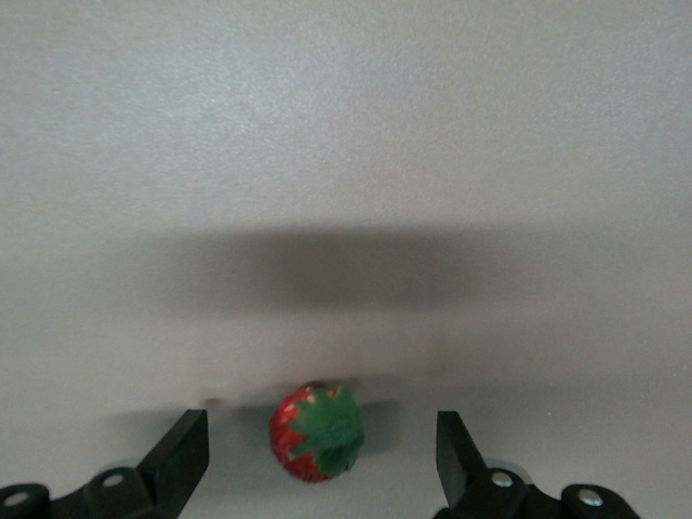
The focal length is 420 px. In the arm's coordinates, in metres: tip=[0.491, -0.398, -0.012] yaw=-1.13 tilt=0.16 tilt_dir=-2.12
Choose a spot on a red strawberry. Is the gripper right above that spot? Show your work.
Red strawberry: pixel (316, 426)
Spot straight below the gripper: (323, 422)
Error right in the picture ~ -0.002 m
Error up in the picture ~ 0.011 m
Picture right, in the arm's axes = (cos(yaw), sin(yaw)) = (cos(-1.13), sin(-1.13)) = (0.427, -0.904)
Picture up, in the arm's axes = (-sin(yaw), cos(yaw)) = (0.904, 0.427)
Move = error right * picture right + error up * picture up = -0.002 * (0.427, -0.904) + 0.011 * (0.904, 0.427) = (0.009, 0.007) m
New position = tip + move = (0.491, -0.398) + (0.009, 0.007) = (0.500, -0.391) m
Distance to move = sqrt(0.009**2 + 0.007**2) = 0.011 m
Lined up (within 0.02 m)? 0.011 < 0.02, so yes
